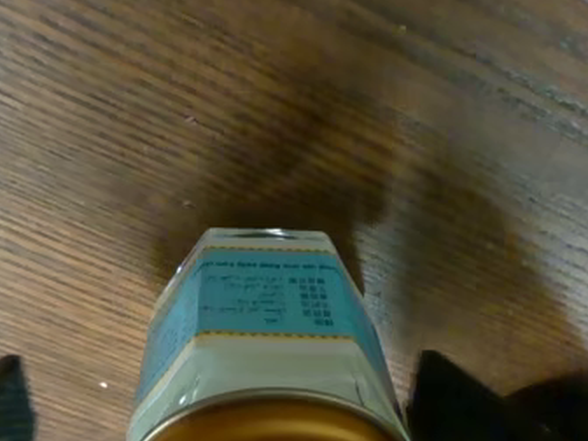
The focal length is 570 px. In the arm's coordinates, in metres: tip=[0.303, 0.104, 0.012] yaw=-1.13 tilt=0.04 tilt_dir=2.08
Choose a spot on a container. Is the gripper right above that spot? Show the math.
Container: at (265, 419)
Going straight down, the gripper lands at: (227, 296)
Error right in the picture: about 0.007 m
Error up in the picture: about 0.017 m (measured in the arm's xy plane; from this camera angle, the point appears below the landing spot)
Picture right, in the arm's axes = (cos(yaw), sin(yaw)) = (cos(-1.13), sin(-1.13)) = (0.427, -0.904)
Picture up, in the arm's axes = (-sin(yaw), cos(yaw)) = (0.904, 0.427)
Move = error right * picture right + error up * picture up = 0.007 * (0.427, -0.904) + 0.017 * (0.904, 0.427) = (0.018, 0.001) m
Goal = tip + move = (0.303, 0.104) + (0.018, 0.001) = (0.321, 0.105) m
Distance to move = sqrt(0.018^2 + 0.001^2) = 0.018 m
Lined up (within 0.02 m)? 0.018 < 0.02, so yes
